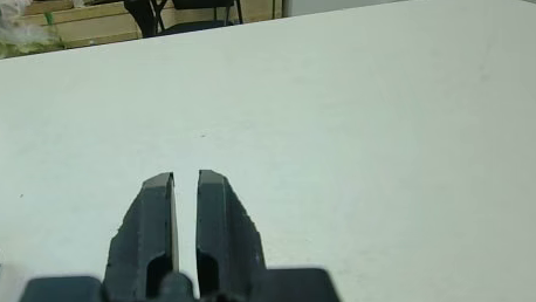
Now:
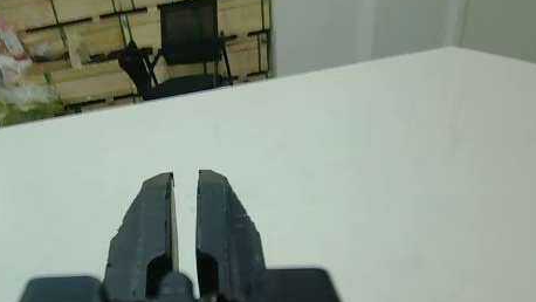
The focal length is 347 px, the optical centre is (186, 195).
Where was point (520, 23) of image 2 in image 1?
out of view
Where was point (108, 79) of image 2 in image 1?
[112, 21]
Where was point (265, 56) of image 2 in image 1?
[279, 4]
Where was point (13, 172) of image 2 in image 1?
[9, 103]
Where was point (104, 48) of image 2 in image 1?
out of view
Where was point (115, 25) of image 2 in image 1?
out of view
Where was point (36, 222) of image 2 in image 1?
[33, 151]
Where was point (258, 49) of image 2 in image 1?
out of view
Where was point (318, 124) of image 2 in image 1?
[335, 63]
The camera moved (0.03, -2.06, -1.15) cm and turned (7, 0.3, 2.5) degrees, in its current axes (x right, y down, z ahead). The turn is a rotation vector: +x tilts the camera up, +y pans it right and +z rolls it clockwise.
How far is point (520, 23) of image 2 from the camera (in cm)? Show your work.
In image 1: out of view, so can't triangulate
Estimated depth: about 185.4 cm
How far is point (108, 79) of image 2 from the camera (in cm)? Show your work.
In image 1: (112, 21)
Lens distortion: small
With the camera's turn undone = (112, 21) rotated by (-7, -0.3, -2.5) degrees = (108, 74)
Shift in y = 74 - 79 = -5 px, too small to triangulate
Estimated depth: about 261.5 cm
